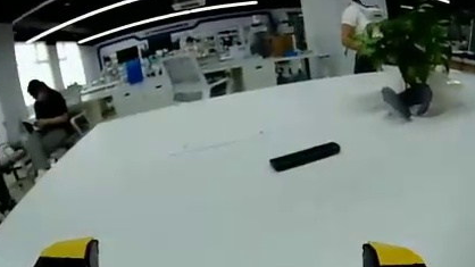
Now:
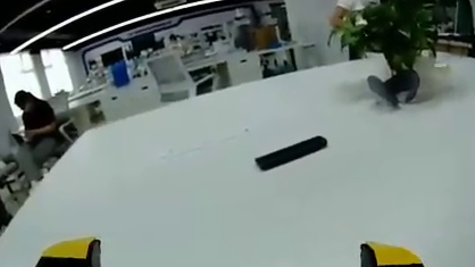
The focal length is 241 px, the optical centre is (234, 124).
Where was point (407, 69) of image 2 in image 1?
[420, 83]
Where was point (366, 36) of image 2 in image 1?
[382, 49]
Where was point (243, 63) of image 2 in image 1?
[258, 69]
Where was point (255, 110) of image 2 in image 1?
[269, 115]
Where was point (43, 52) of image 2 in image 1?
[59, 45]
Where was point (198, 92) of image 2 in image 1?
[212, 94]
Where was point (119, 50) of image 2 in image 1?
[135, 48]
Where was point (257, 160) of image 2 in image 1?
[271, 161]
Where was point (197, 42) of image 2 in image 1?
[212, 46]
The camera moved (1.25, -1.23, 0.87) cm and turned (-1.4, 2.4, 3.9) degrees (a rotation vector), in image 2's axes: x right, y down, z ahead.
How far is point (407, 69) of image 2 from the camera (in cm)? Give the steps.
Match in image 1: (420, 83)
Lens distortion: too large to triangulate
Estimated depth ≈ 56.6 cm
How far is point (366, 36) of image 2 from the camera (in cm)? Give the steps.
Match in image 1: (382, 49)
Lens distortion: too large to triangulate
Estimated depth ≈ 63.3 cm
